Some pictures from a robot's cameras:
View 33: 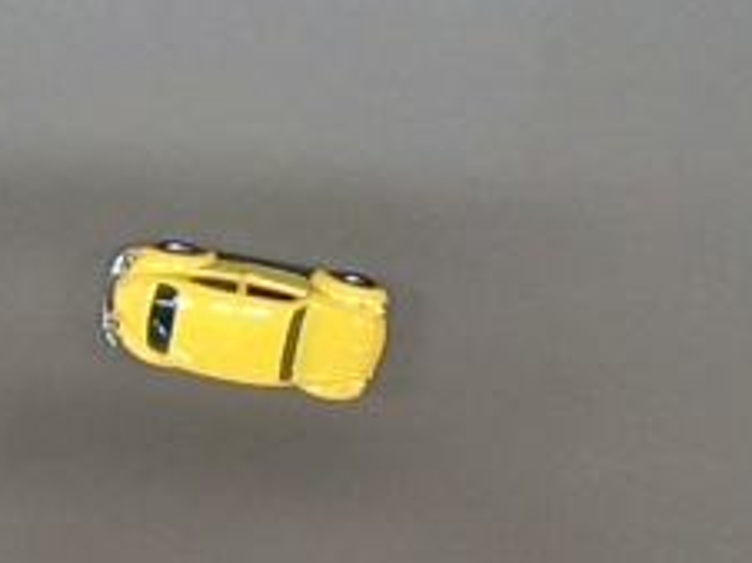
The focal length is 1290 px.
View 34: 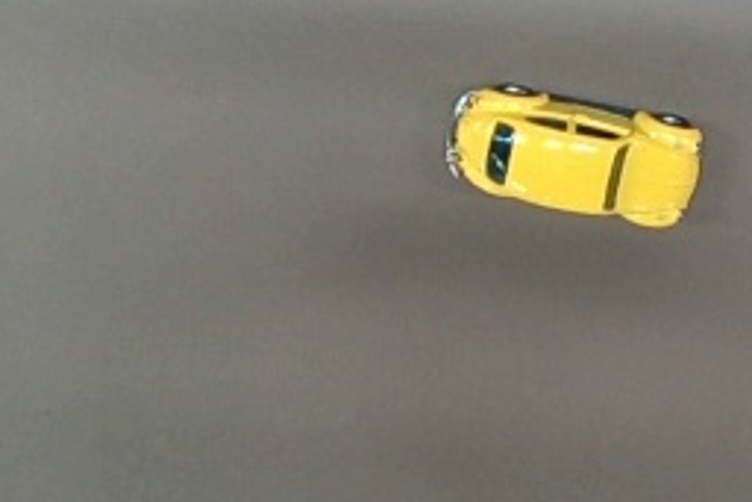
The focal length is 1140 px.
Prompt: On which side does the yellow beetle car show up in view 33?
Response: left

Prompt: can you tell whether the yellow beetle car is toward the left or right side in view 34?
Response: right

